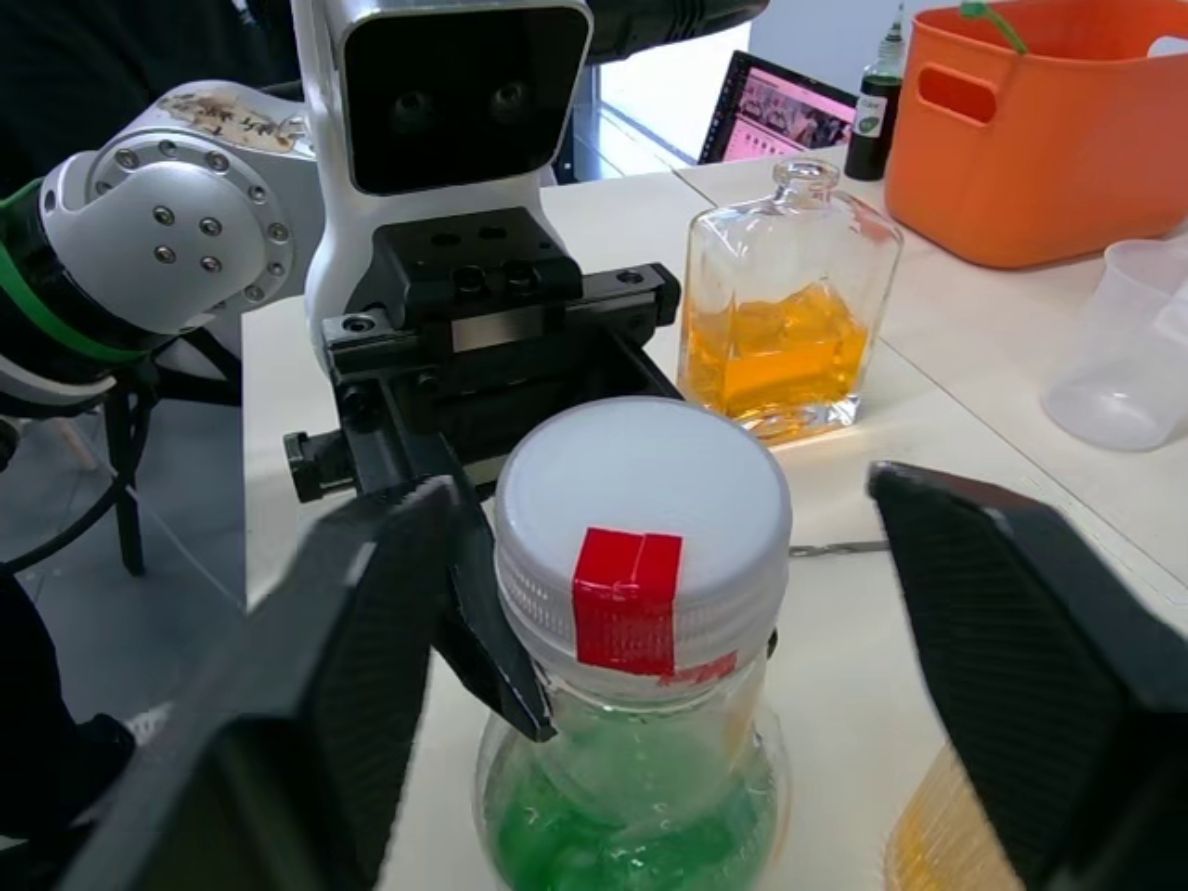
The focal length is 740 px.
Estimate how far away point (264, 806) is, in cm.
6.2
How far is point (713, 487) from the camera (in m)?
0.084
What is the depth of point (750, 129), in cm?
106.9
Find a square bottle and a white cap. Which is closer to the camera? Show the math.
Square bottle: at (780, 335), depth ≈ 35.3 cm
White cap: at (643, 487), depth ≈ 8.5 cm
Comparison: 8.5 < 35.3
Answer: white cap
